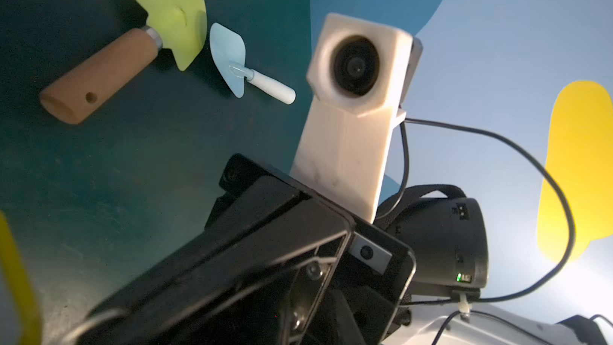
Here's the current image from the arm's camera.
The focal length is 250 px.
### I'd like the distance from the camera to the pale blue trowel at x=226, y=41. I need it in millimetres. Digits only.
286

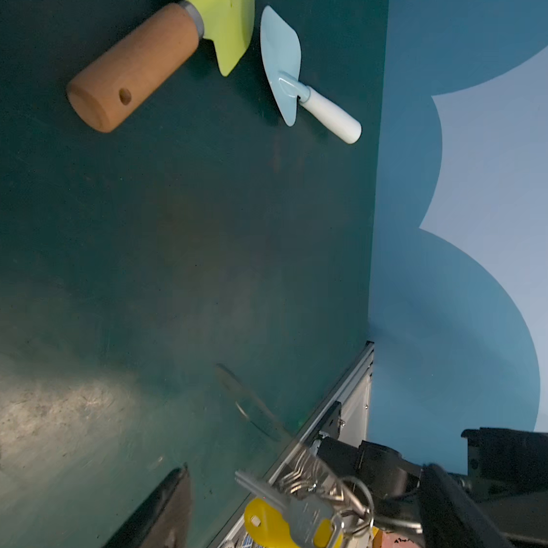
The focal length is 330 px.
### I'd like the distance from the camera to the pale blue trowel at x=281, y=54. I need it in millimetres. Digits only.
273

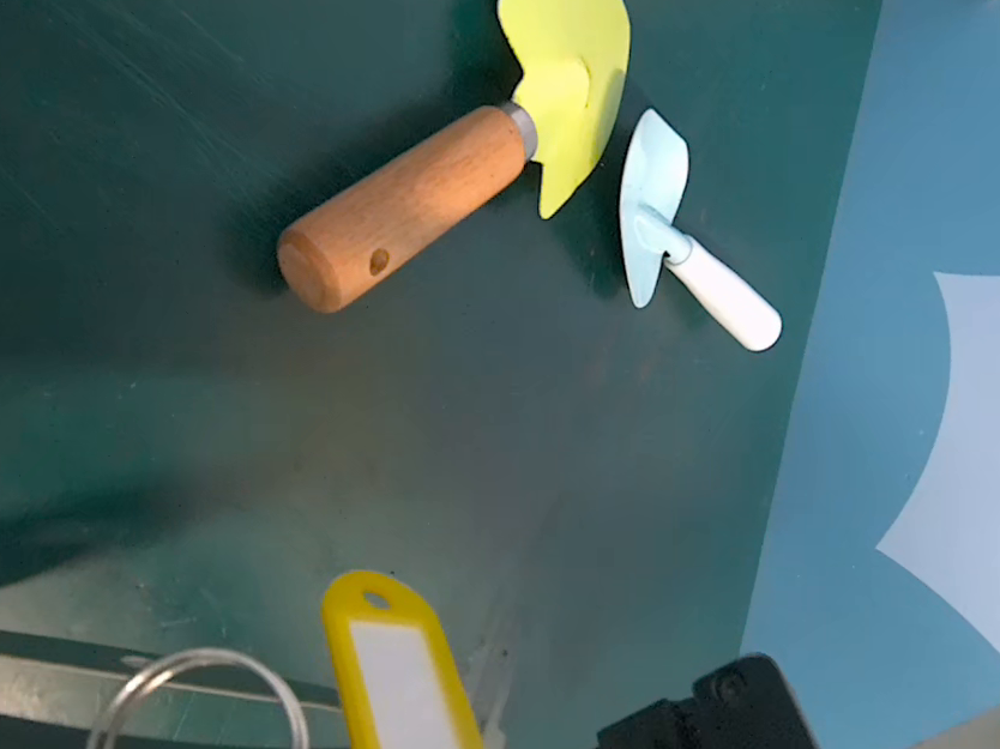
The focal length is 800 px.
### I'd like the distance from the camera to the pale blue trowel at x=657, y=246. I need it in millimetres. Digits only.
358

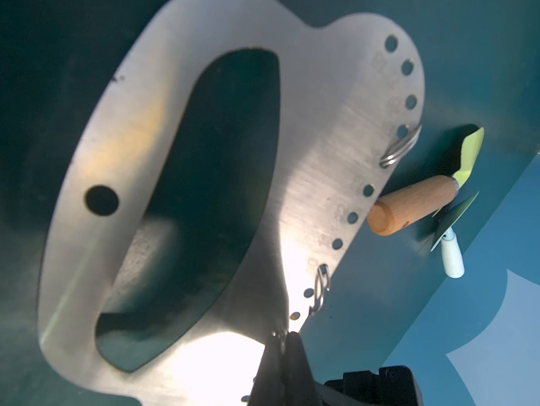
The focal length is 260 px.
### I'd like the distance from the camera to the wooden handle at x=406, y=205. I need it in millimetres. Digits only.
167

